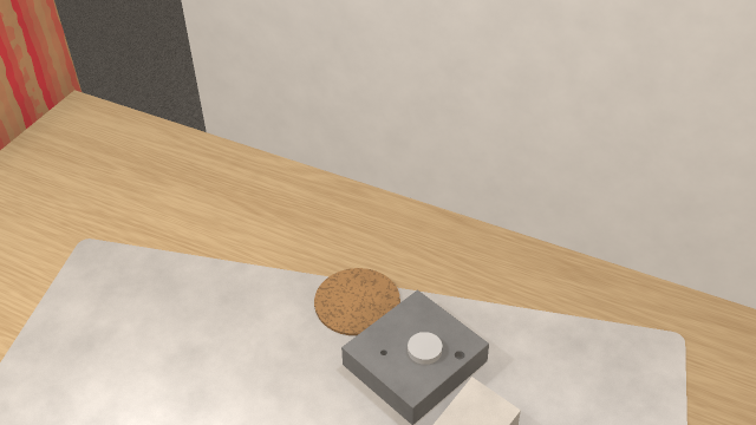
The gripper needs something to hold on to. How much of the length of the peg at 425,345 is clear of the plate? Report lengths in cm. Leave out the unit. 0.8
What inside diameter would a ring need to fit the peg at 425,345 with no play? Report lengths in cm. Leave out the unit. 3.4
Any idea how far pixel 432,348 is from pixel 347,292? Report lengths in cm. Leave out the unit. 14.1
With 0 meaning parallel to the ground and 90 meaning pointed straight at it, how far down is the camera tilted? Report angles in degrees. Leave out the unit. 44
